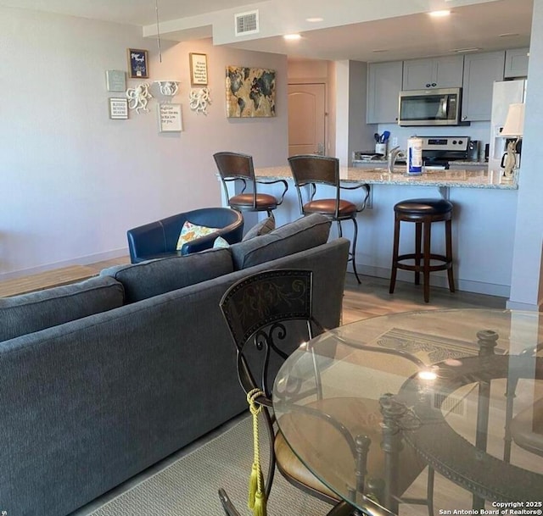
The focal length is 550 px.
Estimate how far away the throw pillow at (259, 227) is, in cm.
303.5
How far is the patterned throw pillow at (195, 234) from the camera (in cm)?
399.4
